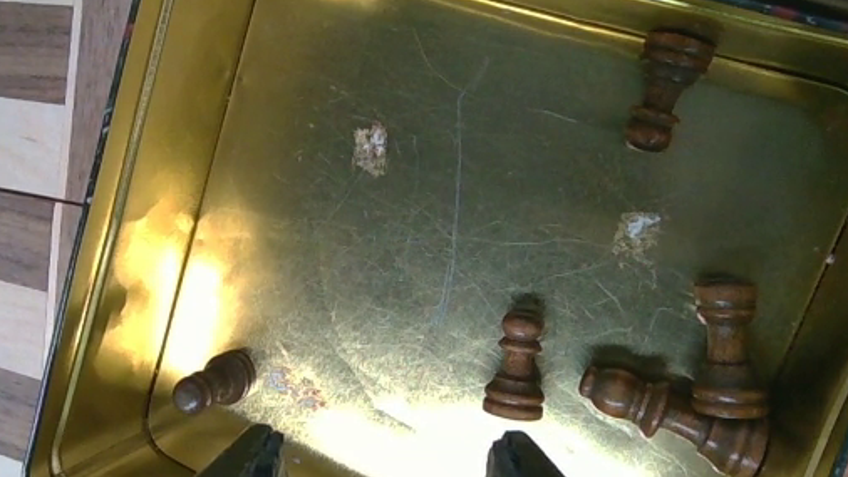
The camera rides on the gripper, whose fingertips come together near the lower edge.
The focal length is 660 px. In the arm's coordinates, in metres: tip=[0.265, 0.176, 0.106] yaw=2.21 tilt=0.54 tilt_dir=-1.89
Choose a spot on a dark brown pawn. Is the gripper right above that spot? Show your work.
Dark brown pawn: pixel (731, 444)
Where the gripper would land: (497, 338)
Offset right in the image ≈ 0.056 m
Offset up in the image ≈ -0.020 m
Image right, in the arm's axes = (cos(yaw), sin(yaw)) = (cos(2.21), sin(2.21)) = (-0.597, 0.803)
Image up, in the arm's axes = (-sin(yaw), cos(yaw)) = (-0.803, -0.597)
Move = offset right × image right + offset up × image up = 0.056 × (-0.597, 0.803) + (-0.020) × (-0.803, -0.597) = (-0.017, 0.057) m
Goal = tip + move = (0.265, 0.176) + (-0.017, 0.057) = (0.248, 0.233) m
Distance to move = √((-0.017)² + 0.057²) = 0.059 m
Lined up (within 0.02 m)? 0.059 ≥ 0.02, so no
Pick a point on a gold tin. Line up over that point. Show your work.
Gold tin: pixel (304, 35)
Where the gripper would land: (497, 338)
Offset right in the image ≈ -0.057 m
Offset up in the image ≈ 0.086 m
Image right, in the arm's axes = (cos(yaw), sin(yaw)) = (cos(2.21), sin(2.21)) = (-0.597, 0.803)
Image up, in the arm's axes = (-sin(yaw), cos(yaw)) = (-0.803, -0.597)
Move = offset right × image right + offset up × image up = -0.057 × (-0.597, 0.803) + 0.086 × (-0.803, -0.597) = (-0.035, -0.097) m
Goal = tip + move = (0.265, 0.176) + (-0.035, -0.097) = (0.230, 0.079) m
Distance to move = √((-0.035)² + (-0.097)²) = 0.103 m
Lined up before the move (within 0.02 m)? 0.103 ≥ 0.02, so no
